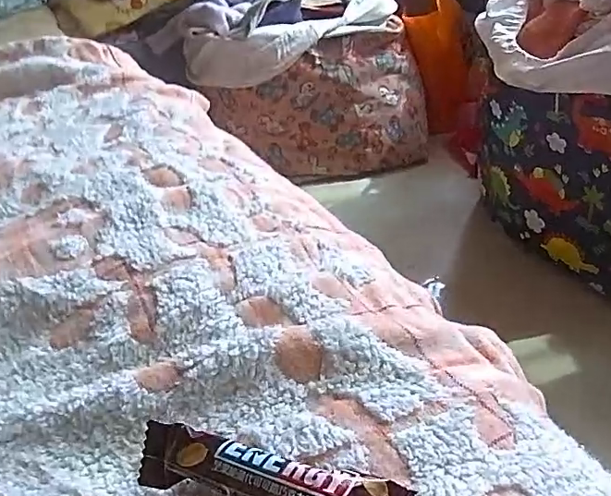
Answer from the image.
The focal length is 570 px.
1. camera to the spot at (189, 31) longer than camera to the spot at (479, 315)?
yep
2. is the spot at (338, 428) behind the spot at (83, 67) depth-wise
nope
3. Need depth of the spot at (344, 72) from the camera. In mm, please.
1165 mm
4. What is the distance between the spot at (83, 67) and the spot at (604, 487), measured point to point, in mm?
520 mm
